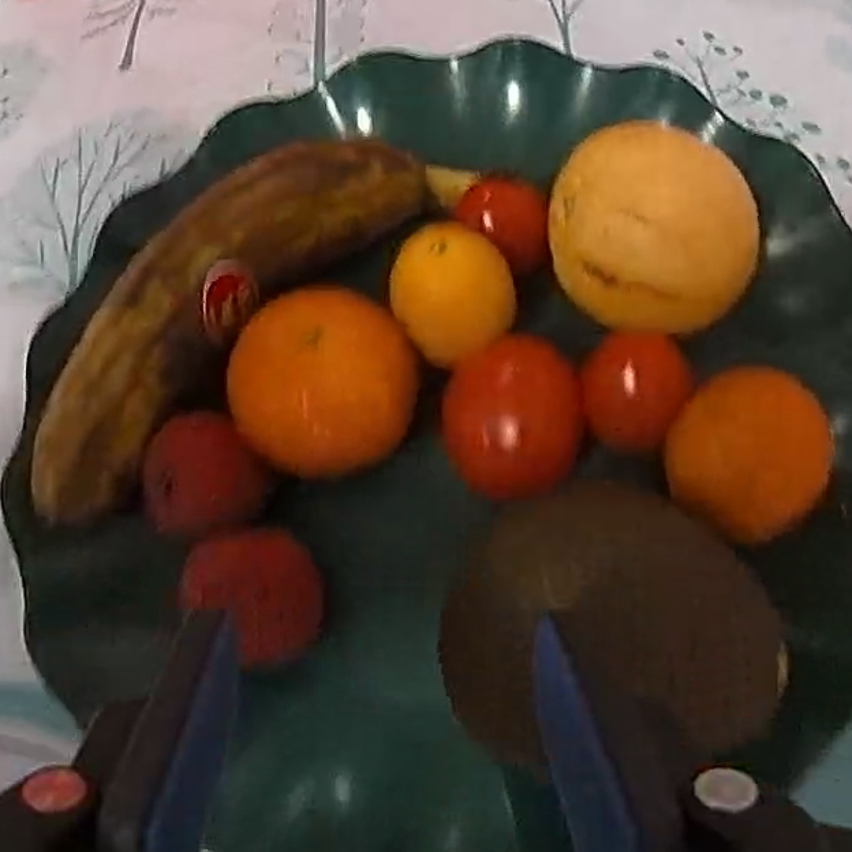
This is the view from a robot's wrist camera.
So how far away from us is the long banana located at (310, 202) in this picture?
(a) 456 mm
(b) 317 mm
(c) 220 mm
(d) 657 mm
(c)
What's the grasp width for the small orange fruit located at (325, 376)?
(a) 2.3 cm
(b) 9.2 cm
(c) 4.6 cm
(c)
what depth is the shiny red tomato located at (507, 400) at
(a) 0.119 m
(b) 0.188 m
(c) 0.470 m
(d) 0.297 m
(b)
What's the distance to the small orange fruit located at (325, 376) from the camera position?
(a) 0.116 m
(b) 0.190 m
(b)
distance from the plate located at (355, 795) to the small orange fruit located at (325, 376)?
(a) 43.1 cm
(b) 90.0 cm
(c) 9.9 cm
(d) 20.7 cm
(c)
